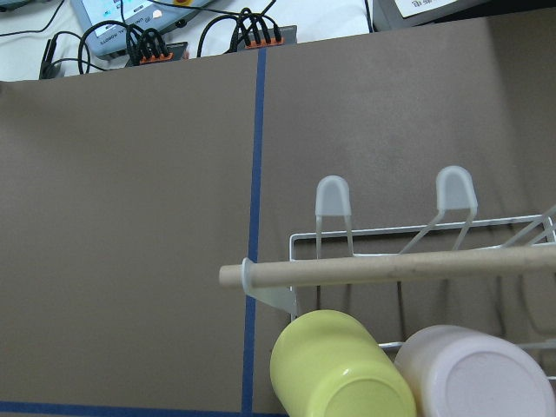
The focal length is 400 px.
Q: I need the actual distance from the spot at (539,281) to the spot at (242,341), not the on-screen one.
A: 26.4 cm
Q: quick q: the spot at (24,195) farther from cam than the spot at (331,369)?
A: Yep
Q: Between the spot at (497,230) and the spot at (354,148), which is nearer the lens?
A: The spot at (497,230)
Q: The spot at (208,53) or the spot at (242,341), which one's closer?
A: The spot at (242,341)
Q: How far is the spot at (539,281) from where the picture was taken?
A: 33.9 cm
